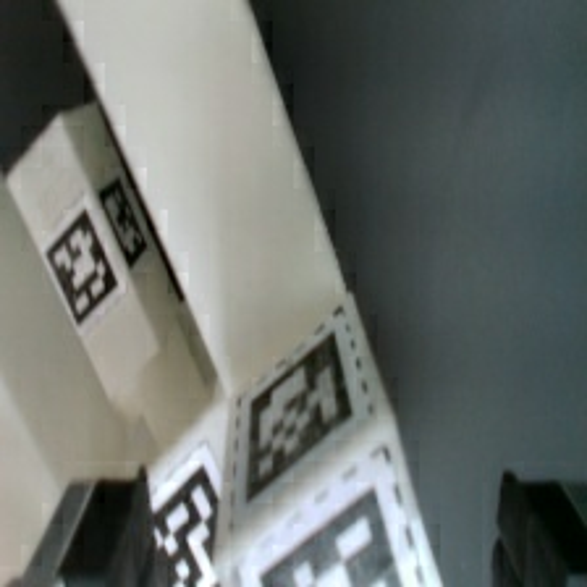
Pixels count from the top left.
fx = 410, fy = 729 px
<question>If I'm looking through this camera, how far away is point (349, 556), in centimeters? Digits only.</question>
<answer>6.4</answer>
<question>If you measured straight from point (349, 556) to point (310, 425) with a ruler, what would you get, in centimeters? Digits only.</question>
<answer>1.3</answer>
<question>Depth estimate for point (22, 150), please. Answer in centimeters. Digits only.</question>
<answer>17.8</answer>
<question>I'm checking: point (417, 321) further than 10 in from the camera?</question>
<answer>nope</answer>
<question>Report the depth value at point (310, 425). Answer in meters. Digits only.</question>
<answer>0.070</answer>
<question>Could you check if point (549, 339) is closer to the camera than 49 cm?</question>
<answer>yep</answer>
